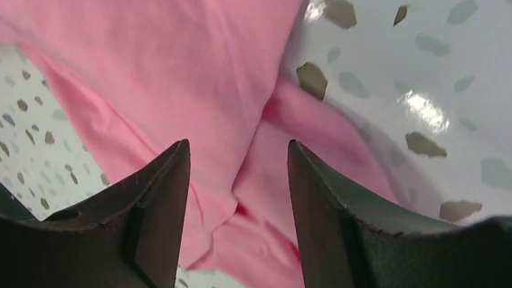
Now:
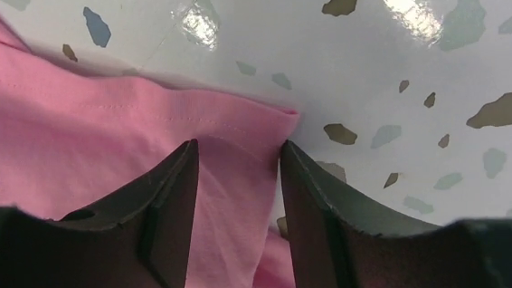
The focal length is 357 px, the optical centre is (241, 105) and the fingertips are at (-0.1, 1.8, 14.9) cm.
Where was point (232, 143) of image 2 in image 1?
out of view
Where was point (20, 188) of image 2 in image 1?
[91, 13]
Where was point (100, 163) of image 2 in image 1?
out of view
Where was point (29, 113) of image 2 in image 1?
out of view
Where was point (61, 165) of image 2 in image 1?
out of view
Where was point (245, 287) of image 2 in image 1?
[254, 115]
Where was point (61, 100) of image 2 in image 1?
out of view
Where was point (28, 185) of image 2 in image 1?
[97, 11]
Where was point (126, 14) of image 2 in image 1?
out of view
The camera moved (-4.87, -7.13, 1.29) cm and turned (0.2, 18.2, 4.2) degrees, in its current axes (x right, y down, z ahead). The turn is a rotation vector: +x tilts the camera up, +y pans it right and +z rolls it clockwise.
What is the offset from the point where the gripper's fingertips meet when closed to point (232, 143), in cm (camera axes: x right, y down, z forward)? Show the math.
Same point in image 1: out of view, so can't triangulate
Depth by eye ≈ 14.9 cm
Right of the camera = (x - centre x) × depth / focal length = (232 - 241) × 14.9 / 357 = -0.4 cm
Down from the camera = (y - centre y) × depth / focal length = (143 - 105) × 14.9 / 357 = 1.6 cm
Offset = (right, down, depth) - fingertips = (-0.4, 1.6, 14.9) - (-0.1, 1.8, 14.9) = (-0.3, -0.2, 0.0) cm
Would the fingertips close on that exact spot? yes
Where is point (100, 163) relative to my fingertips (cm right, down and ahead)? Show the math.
Same point in image 1: out of view, so can't triangulate
Depth by eye ≈ 15.4 cm
Right of the camera = (x - centre x) × depth / focal length = (100 - 241) × 15.4 / 357 = -6.1 cm
Down from the camera = (y - centre y) × depth / focal length = (163 - 105) × 15.4 / 357 = 2.5 cm
Offset = (right, down, depth) - fingertips = (-6.1, 2.5, 15.4) - (-0.1, 1.8, 14.9) = (-6.0, 0.7, 0.5) cm
Would the fingertips close on that exact spot? no
